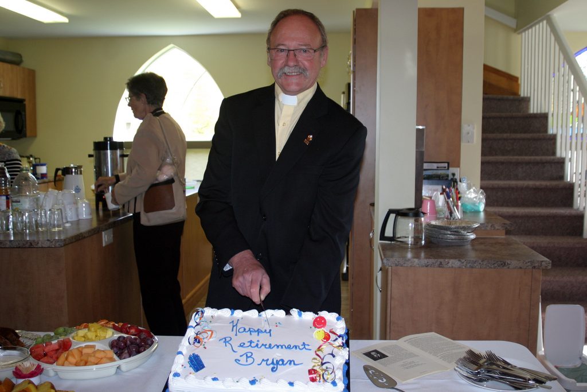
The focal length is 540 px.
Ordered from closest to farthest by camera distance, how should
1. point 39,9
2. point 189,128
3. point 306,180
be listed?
point 306,180
point 39,9
point 189,128

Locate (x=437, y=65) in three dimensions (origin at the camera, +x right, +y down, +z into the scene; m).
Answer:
(1.00, -0.91, 3.73)

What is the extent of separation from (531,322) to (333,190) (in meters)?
1.14

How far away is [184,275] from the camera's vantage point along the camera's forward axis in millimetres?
4277

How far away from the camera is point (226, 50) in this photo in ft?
24.7

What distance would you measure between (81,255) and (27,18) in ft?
15.4

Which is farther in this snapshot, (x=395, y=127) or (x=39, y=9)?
(x=39, y=9)

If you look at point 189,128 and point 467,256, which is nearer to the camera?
point 467,256

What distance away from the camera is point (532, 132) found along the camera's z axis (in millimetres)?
5836

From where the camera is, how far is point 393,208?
262 centimetres

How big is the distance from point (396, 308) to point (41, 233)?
5.72 ft

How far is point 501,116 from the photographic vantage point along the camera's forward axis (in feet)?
19.5

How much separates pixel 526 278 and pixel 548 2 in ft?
15.1

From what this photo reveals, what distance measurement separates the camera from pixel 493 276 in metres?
2.15

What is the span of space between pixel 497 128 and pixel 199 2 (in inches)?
138

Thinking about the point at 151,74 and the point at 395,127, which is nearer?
the point at 395,127

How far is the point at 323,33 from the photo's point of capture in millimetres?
1625

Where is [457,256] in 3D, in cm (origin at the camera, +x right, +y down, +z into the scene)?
(68, 25, 221)

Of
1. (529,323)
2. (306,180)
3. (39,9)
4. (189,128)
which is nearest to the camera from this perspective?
(306,180)

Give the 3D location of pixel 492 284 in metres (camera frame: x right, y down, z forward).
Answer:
(0.80, 0.36, 2.15)

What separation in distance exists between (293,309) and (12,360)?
68cm

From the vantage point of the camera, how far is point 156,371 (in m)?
1.28

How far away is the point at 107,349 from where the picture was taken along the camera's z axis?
4.31 feet
